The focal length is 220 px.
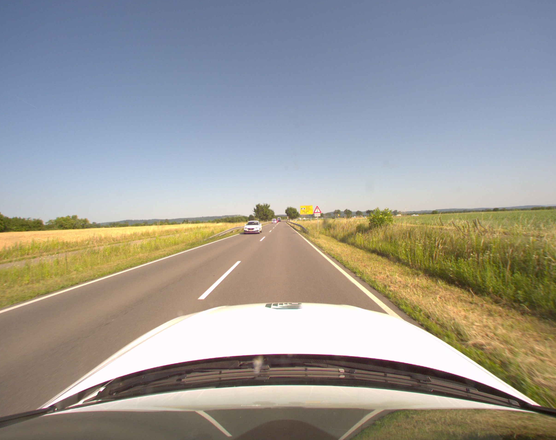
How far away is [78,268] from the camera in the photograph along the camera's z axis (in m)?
8.13

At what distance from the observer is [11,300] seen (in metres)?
4.60

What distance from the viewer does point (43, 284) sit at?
19.0 feet

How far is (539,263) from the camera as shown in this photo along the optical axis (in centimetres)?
447

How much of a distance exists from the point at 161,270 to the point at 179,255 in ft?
10.6

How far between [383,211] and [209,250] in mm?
10221

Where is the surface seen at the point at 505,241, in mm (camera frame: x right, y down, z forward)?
(5829, 538, 5646)

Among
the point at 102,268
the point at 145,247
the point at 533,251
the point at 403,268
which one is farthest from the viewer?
the point at 145,247

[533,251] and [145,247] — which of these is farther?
[145,247]

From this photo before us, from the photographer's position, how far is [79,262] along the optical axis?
8654 mm

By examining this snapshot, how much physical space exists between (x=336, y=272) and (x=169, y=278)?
4.63m

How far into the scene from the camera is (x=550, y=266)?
4106mm

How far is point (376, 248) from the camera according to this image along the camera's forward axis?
9677 mm

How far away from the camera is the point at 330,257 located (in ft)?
28.5

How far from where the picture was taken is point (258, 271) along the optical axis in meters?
6.71

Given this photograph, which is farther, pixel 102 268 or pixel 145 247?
pixel 145 247

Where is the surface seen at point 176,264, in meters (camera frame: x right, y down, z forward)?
(-3.64, 1.59, 8.06)

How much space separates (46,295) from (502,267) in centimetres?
1027

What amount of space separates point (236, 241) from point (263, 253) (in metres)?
6.52

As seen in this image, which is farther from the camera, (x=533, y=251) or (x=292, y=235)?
(x=292, y=235)

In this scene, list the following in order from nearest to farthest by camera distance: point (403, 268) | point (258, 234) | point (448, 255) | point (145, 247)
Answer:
1. point (448, 255)
2. point (403, 268)
3. point (145, 247)
4. point (258, 234)

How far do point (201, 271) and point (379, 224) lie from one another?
420 inches

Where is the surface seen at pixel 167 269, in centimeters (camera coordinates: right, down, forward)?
(-360, 159, 734)
